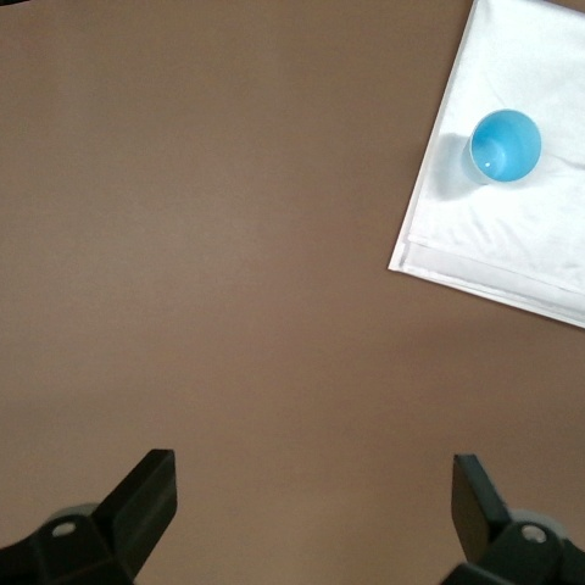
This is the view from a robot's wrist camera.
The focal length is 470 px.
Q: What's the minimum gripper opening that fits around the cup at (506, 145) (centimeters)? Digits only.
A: 8.0
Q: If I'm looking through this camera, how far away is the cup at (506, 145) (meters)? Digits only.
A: 0.564
